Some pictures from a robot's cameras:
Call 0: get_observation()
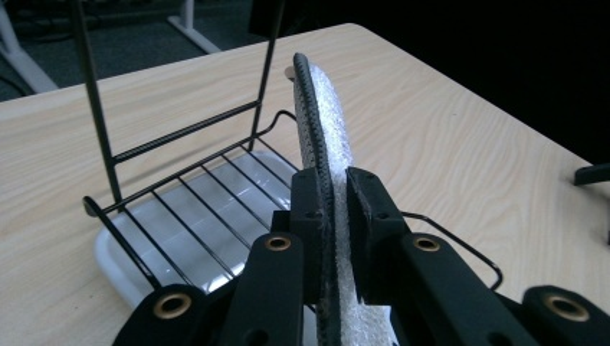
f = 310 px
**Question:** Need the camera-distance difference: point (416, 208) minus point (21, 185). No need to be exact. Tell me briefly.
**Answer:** About 86 mm further away.

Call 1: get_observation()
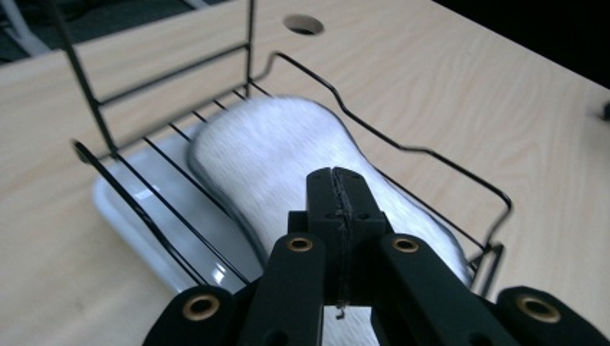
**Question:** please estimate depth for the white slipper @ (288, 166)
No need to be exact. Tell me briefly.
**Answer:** Roughly 163 mm.

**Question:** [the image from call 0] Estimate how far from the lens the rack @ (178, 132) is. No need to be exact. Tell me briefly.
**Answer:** About 181 mm from the camera.

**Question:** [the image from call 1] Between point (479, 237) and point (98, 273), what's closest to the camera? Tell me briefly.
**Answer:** Point (98, 273) is nearer the lens.

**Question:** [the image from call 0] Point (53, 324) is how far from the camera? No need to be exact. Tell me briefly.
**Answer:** Approximately 159 mm.

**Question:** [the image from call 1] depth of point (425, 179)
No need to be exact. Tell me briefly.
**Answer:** It's 254 mm away.

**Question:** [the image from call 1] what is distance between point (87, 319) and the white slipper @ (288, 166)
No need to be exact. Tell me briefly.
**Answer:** I'd say 126 mm.

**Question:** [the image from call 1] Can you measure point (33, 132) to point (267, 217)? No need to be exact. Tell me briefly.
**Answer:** I get 191 mm.

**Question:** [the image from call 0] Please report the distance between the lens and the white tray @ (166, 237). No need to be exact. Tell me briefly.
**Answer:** 192 mm from the camera.

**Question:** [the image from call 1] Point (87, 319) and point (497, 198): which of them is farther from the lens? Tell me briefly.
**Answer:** Point (497, 198) is farther.

